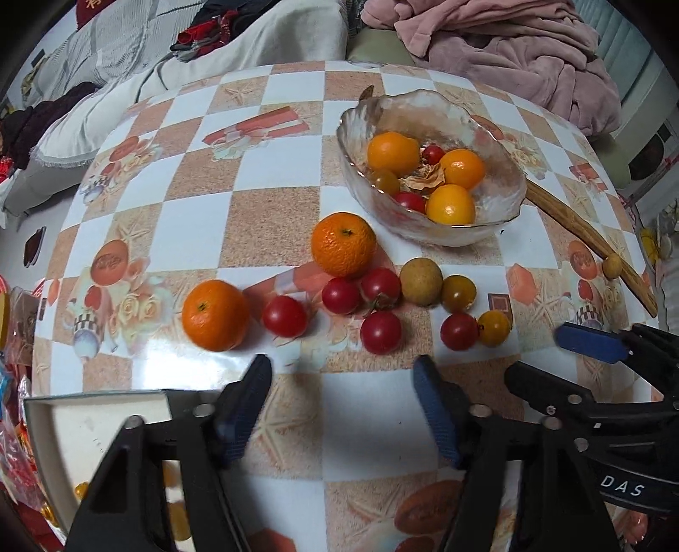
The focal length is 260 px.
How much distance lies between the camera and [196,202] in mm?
171

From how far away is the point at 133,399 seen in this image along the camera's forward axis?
111mm

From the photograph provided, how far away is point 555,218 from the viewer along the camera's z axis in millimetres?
179

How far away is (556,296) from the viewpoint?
6.17 inches

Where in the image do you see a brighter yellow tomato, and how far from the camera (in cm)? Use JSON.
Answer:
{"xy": [493, 327], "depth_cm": 13.2}

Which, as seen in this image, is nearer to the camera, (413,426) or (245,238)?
(413,426)

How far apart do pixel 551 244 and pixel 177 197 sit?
0.319 meters

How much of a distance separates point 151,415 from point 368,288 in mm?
157

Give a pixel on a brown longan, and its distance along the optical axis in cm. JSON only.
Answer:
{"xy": [421, 281], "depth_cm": 13.3}

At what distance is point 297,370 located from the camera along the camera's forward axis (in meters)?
0.137

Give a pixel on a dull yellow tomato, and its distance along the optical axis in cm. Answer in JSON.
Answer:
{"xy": [458, 294], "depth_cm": 13.5}

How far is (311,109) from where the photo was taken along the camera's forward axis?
21.0 cm

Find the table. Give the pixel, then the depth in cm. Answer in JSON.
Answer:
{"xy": [203, 198], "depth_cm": 17.3}

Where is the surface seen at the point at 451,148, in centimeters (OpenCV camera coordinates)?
(9.0, -11.7, 18.0)

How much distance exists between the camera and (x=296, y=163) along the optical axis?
18.5 centimetres

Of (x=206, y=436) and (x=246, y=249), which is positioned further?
(x=246, y=249)

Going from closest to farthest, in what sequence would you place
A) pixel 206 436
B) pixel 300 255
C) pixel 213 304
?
1. pixel 206 436
2. pixel 213 304
3. pixel 300 255

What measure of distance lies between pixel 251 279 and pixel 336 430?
0.330 feet

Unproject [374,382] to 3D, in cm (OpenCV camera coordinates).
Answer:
(1.8, 5.1, 13.6)

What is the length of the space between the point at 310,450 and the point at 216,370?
70 millimetres

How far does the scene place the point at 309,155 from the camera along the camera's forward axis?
0.617ft

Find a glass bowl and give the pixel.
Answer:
[501, 186]

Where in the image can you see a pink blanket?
(510, 47)
